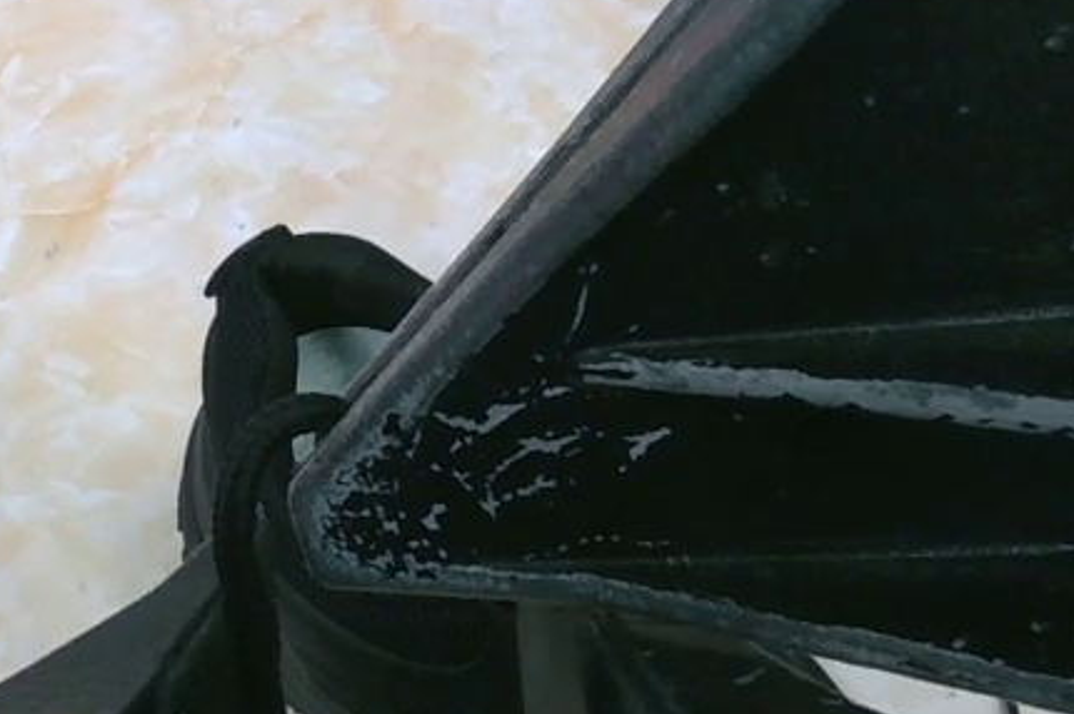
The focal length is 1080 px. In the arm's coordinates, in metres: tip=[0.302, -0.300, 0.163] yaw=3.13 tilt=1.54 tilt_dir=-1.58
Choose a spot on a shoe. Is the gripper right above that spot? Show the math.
Shoe: pixel (400, 675)
Going straight down, the gripper lands at: (410, 689)
Gap right in the picture ≈ -0.002 m
Gap up in the picture ≈ 0.002 m
Picture right, in the arm's axes = (cos(yaw), sin(yaw)) = (cos(3.13), sin(3.13)) = (-1.000, 0.012)
Picture up, in the arm's axes = (-sin(yaw), cos(yaw)) = (-0.012, -1.000)
Move = gap right * picture right + gap up * picture up = -0.002 * (-1.000, 0.012) + 0.002 * (-0.012, -1.000) = (0.002, -0.002) m
New position = tip + move = (0.302, -0.300) + (0.002, -0.002) = (0.304, -0.302) m
Distance to move = sqrt(0.002^2 + (-0.002)^2) = 0.003 m
Lined up (within 0.02 m)? 0.003 < 0.02, so yes
